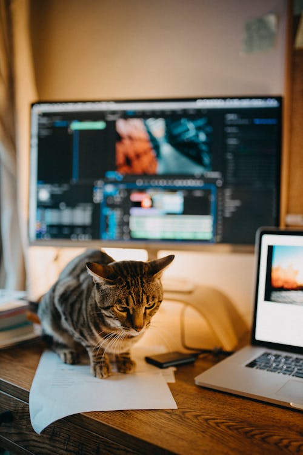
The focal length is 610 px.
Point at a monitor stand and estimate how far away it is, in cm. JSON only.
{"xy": [208, 307], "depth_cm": 136.8}
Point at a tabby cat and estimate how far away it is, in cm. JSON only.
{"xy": [102, 309], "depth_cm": 114.4}
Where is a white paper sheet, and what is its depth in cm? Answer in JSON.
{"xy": [90, 392], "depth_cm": 109.9}
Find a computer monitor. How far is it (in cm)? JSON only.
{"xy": [154, 173], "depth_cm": 143.9}
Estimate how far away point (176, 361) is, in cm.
124.0
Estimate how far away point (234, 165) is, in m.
1.41
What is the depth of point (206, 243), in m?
1.43
